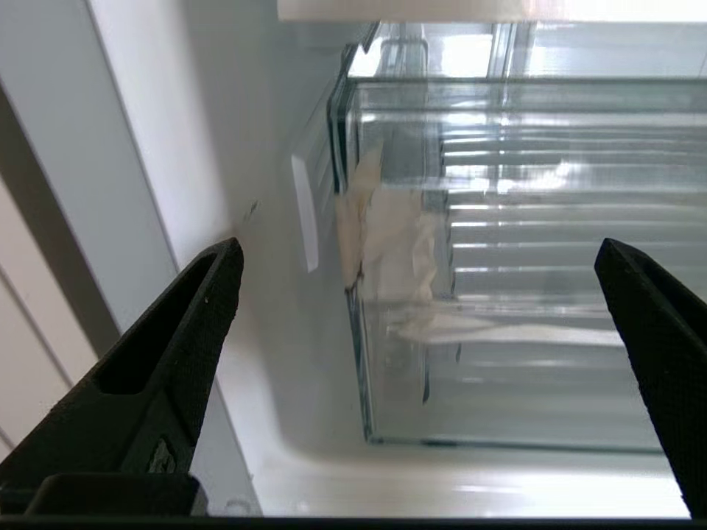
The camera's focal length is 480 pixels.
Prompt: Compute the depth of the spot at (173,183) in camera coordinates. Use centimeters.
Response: That's 12.9 cm.

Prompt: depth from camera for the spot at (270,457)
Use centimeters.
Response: 20.1 cm or so.

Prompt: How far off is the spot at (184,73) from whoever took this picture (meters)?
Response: About 0.117 m from the camera.

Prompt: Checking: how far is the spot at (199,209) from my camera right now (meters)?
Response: The camera is 0.132 m from the spot at (199,209).

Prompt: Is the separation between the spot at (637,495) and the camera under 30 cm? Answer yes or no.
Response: yes

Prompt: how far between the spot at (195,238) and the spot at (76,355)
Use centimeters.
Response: About 11.8 cm.

